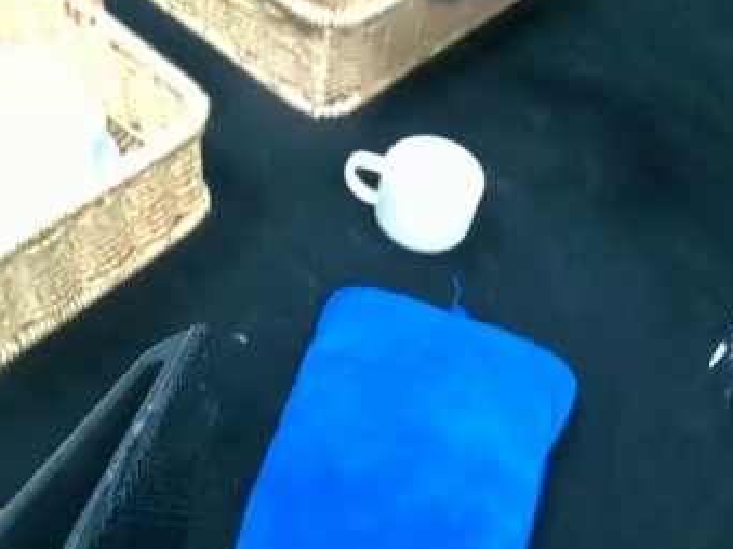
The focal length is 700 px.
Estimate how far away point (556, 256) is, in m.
0.414
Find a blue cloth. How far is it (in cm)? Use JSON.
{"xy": [411, 472], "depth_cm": 28.9}
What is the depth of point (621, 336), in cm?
39.1
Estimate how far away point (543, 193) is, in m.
0.439
